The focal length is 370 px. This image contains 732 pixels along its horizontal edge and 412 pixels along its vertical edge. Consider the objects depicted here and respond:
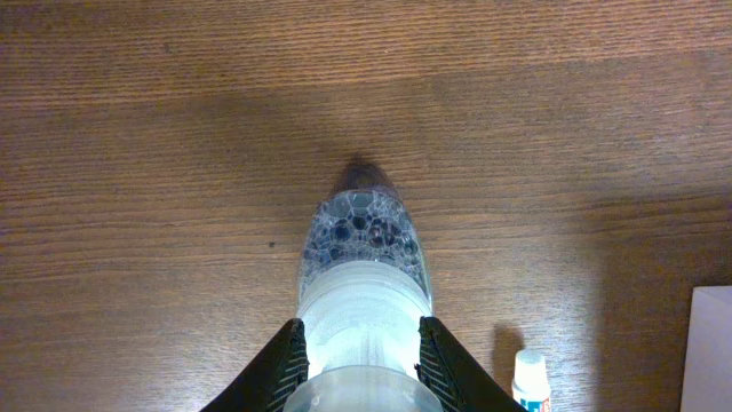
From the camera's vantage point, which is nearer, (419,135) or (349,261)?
(349,261)

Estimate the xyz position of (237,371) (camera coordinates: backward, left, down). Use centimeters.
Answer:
(-24.7, 8.7, 11.0)

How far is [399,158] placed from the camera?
0.714 feet

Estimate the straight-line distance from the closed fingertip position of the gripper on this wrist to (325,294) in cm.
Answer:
1.6

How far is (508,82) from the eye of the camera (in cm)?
20.8

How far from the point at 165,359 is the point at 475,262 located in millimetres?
214

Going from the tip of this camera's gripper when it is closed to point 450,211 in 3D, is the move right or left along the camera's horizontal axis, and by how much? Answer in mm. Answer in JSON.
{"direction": "right", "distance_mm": 50}

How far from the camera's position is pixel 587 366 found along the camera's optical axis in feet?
0.78

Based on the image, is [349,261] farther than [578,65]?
No

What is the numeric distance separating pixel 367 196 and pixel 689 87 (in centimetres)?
20.9

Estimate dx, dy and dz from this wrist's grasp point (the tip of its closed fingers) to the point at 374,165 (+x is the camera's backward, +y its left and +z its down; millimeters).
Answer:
(-124, -5, -58)

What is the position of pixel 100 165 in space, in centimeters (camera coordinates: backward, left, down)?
(-22.6, 16.4, -2.5)

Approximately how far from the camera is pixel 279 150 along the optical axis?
22.0 cm

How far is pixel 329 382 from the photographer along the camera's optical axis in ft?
0.23

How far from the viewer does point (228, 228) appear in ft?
0.75

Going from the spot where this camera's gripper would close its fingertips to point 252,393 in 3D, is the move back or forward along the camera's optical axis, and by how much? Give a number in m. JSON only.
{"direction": "back", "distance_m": 0.036}

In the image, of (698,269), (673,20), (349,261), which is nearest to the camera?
(349,261)

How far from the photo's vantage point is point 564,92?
0.681 ft

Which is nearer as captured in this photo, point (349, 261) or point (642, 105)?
point (349, 261)

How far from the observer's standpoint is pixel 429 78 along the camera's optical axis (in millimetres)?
209

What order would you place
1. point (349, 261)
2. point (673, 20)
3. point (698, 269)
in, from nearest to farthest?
point (349, 261) < point (673, 20) < point (698, 269)

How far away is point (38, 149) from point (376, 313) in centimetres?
24.9

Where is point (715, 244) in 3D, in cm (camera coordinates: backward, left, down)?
(-21.9, -20.8, 2.3)

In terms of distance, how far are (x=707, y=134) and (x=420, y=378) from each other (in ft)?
0.76

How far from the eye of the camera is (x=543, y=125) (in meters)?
0.21

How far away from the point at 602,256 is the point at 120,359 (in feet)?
1.05

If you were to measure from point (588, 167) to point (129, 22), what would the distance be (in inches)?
10.92
